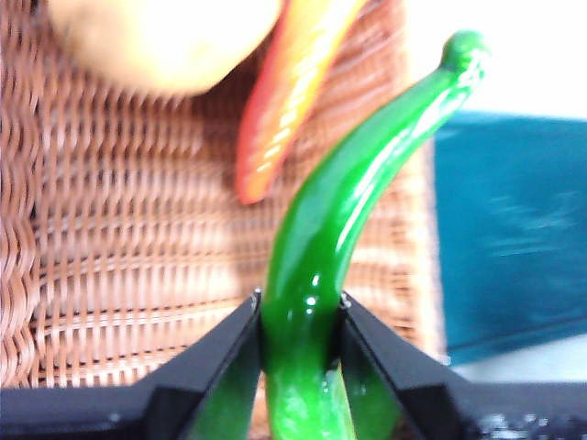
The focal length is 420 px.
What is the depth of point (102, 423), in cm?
6.6
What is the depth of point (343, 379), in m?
0.11
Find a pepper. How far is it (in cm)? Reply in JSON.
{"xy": [310, 29], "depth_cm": 18.1}
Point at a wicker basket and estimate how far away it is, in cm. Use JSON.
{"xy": [131, 247], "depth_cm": 19.5}
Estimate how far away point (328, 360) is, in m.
0.11
